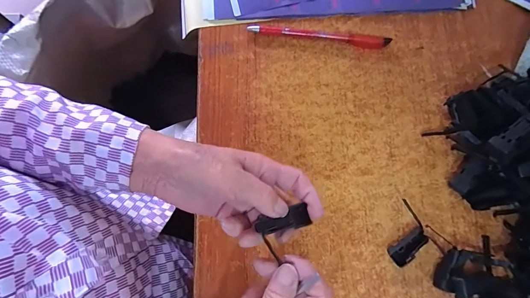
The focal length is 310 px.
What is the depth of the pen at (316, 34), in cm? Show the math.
Edges: (247, 30), (389, 43)
Actual size across the line of sight ≈ 17.8 cm
Size in pixels = √((389 − 247)² + (43 − 30)²) = 143 px
Distance = focal length × actual size / size in pixels = 310 × 17.8 / 143 = 38.6 cm
